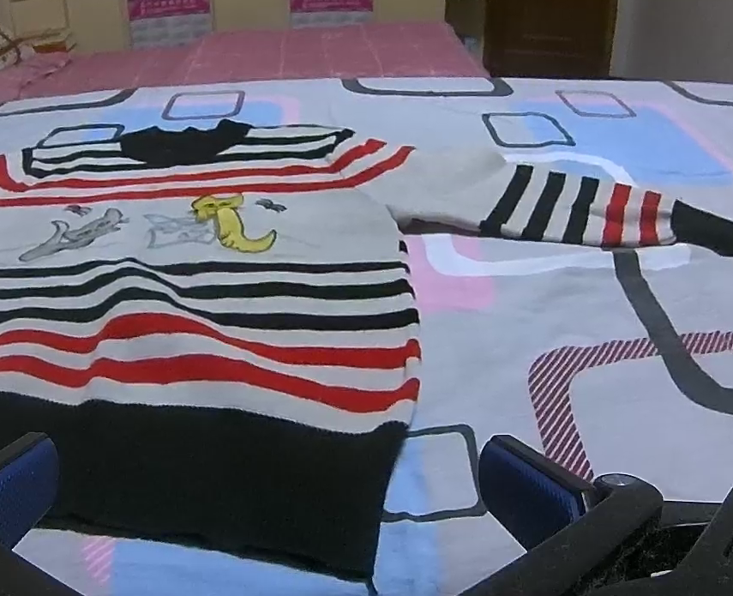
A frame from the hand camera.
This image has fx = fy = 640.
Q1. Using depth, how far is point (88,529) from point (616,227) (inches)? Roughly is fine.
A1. Estimated: 20 in.

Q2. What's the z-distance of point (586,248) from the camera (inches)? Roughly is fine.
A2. It's about 22 in away.

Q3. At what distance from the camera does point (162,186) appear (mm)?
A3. It's about 621 mm away.

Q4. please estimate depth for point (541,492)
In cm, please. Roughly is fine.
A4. Point (541,492) sits about 10 cm away.

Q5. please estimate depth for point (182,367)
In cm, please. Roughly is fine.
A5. 38 cm or so.

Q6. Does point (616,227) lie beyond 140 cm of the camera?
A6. no

